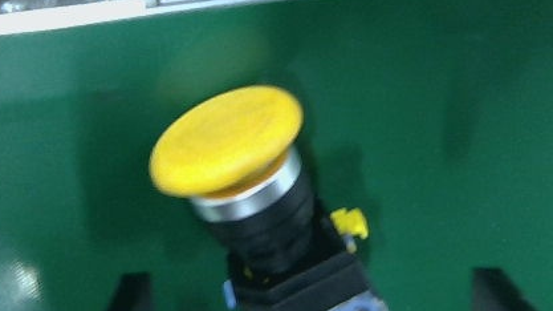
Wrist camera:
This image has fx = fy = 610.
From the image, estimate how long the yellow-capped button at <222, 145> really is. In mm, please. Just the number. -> 41
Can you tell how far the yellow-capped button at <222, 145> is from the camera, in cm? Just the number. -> 14.8
